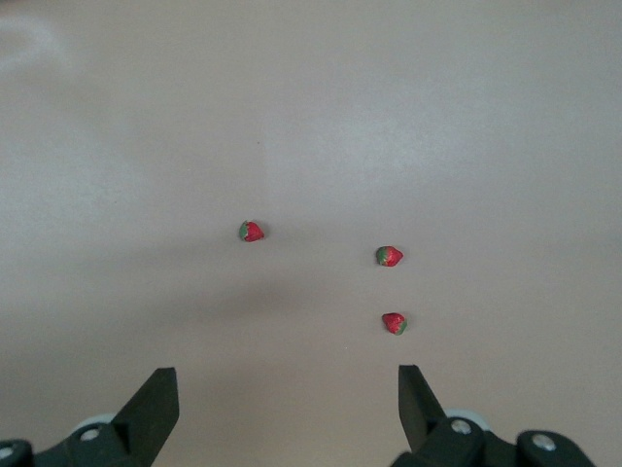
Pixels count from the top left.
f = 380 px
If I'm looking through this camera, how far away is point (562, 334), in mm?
about 611 millimeters
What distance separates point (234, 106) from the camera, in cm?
about 57.2 centimeters
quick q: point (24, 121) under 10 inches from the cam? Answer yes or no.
no
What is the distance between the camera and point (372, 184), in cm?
about 58.3 centimeters
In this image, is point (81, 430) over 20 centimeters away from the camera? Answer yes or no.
no
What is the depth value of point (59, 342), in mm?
about 641 millimeters
